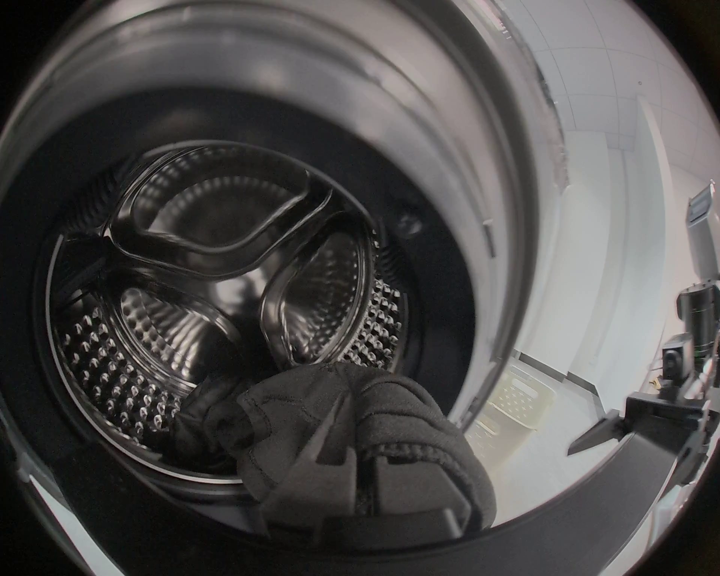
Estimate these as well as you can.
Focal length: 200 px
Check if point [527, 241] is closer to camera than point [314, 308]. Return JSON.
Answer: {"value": true}
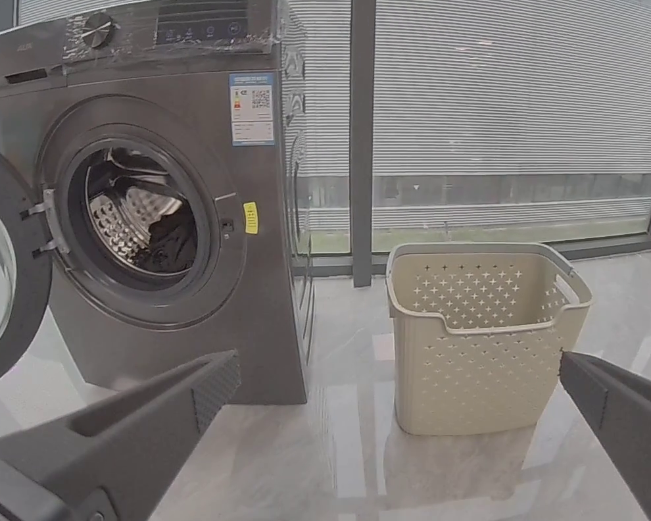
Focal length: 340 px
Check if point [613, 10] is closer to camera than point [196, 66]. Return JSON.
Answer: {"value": false}
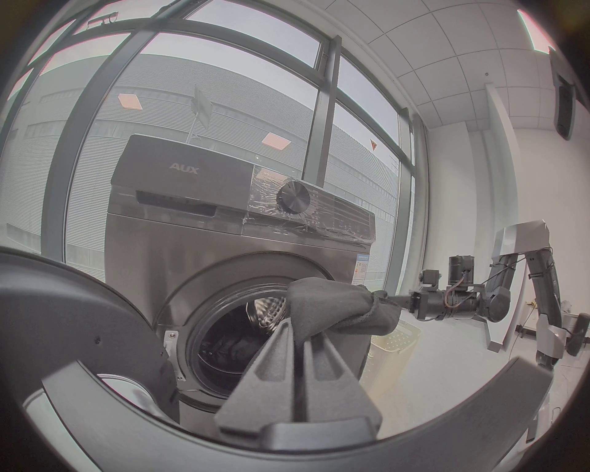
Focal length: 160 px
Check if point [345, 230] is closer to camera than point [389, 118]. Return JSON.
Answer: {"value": true}
